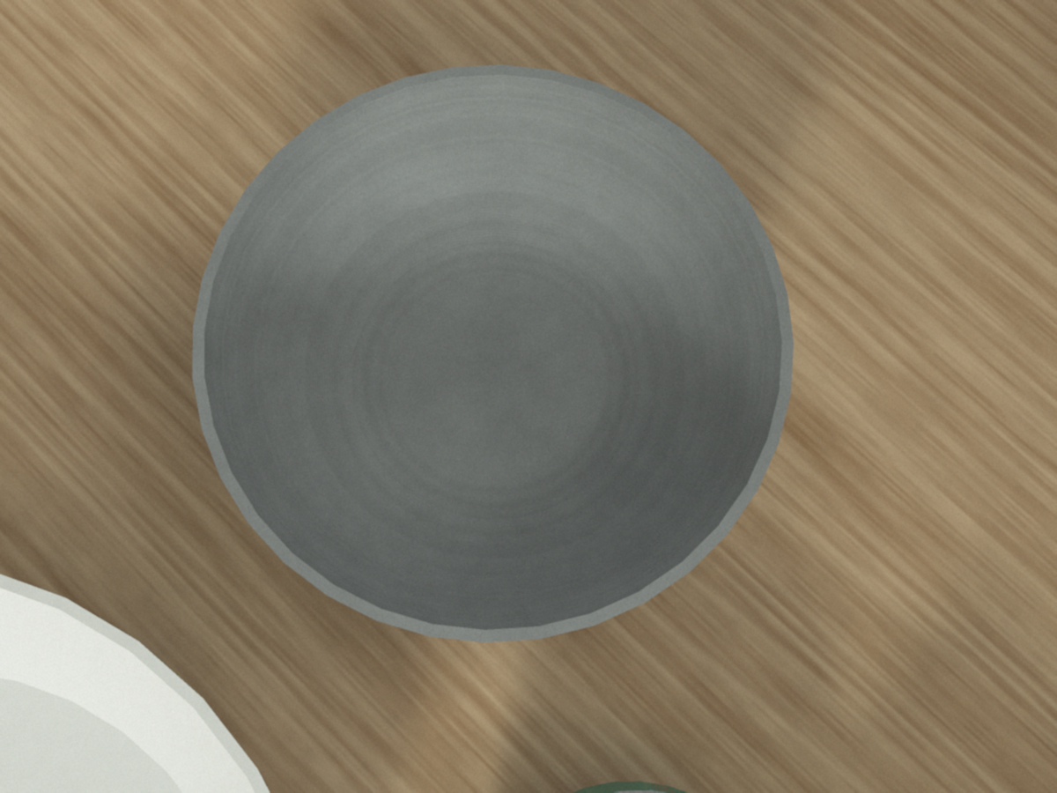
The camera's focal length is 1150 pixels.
[request] How far is the bowl @ (492, 353) from where the picture was taken? Measure in meters. Tell me briefly.
[reply] Depth: 0.337 metres.
[request] distance camera pixel (720, 490)
Measure in meters. Tell me briefly.
[reply] Roughly 0.296 metres.
[request] Estimate the real-world distance between pixel (485, 181) and the bowl @ (492, 353). Measure in meters. Tell me briefly.
[reply] Straight line: 0.050 metres.
